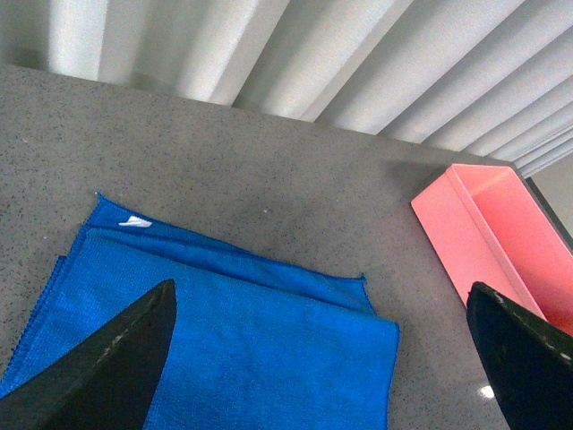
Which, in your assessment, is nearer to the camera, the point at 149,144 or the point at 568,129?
the point at 149,144

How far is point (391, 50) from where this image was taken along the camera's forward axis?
1.784 feet

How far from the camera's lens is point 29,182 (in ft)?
1.056

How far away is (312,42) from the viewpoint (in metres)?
0.484

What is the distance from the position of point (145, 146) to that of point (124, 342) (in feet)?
1.230

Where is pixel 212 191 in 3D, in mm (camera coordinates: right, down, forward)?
(-87, -35, 427)

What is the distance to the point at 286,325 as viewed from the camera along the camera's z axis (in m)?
0.376

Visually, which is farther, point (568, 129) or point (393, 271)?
point (568, 129)

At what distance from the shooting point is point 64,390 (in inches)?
2.40

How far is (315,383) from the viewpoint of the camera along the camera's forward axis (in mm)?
364

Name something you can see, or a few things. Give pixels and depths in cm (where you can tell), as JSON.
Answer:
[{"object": "pink bin", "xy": [501, 243]}, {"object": "towel", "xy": [243, 341], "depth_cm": 34.4}]

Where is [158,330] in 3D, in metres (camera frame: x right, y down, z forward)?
(-0.031, 0.027, 0.087)

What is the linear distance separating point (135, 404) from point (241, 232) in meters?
0.340

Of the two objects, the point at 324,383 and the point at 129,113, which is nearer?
the point at 324,383

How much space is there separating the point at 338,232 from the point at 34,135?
374mm

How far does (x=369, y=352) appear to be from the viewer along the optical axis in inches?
16.13

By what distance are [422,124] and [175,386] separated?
2.200 ft

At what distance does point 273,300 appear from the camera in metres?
0.379
